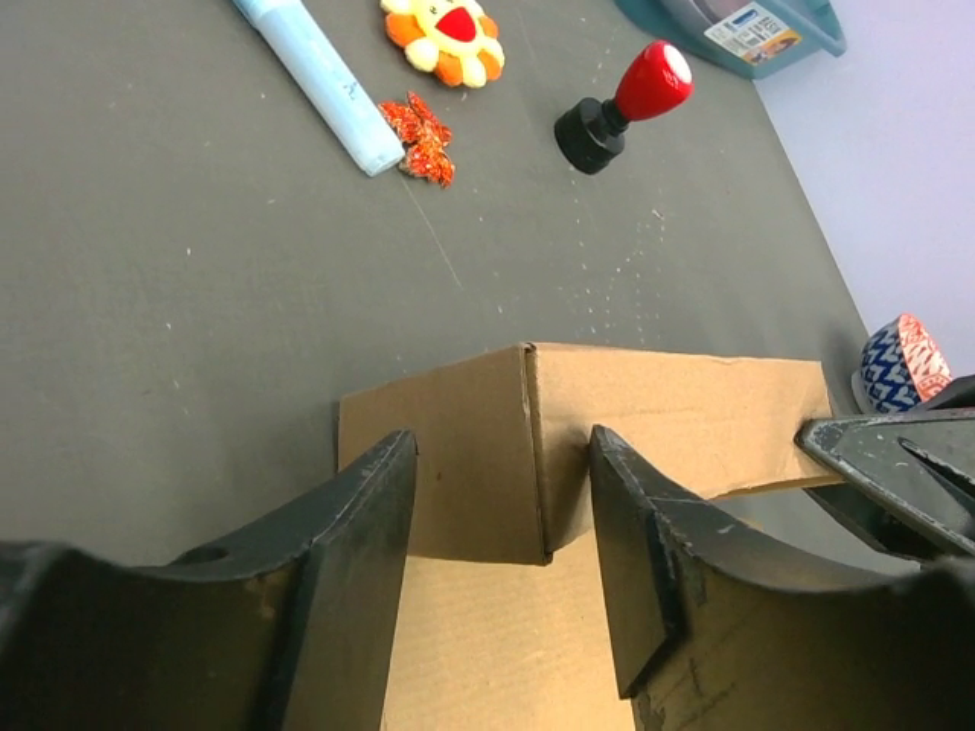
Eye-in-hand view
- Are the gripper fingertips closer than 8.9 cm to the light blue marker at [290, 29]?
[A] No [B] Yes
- [A]
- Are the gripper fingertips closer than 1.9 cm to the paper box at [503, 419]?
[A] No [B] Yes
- [B]
